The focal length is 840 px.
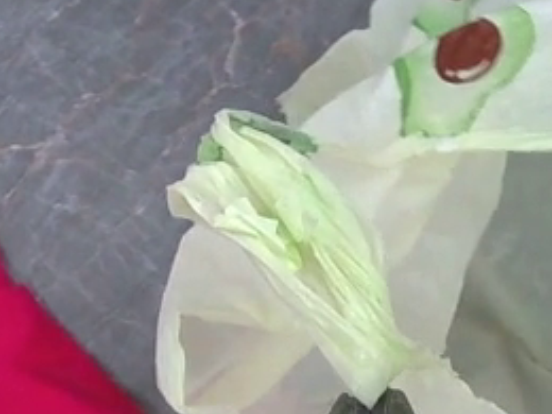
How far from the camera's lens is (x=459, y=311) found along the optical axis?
41.9cm

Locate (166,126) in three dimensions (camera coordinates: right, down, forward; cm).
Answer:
(-5.7, -4.2, 46.4)

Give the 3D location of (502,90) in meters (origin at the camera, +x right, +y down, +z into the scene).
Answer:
(0.070, -0.036, 0.257)

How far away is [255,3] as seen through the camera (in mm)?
486

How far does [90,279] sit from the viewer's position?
1.440 feet

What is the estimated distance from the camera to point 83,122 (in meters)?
0.469

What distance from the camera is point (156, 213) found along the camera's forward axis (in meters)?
0.448

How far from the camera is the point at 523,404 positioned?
1.313 feet

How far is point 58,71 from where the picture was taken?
47.9 centimetres

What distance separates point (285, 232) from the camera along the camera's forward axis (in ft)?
0.491

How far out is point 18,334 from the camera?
1.330 feet

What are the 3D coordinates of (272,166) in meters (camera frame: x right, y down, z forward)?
(0.000, -0.007, 0.156)
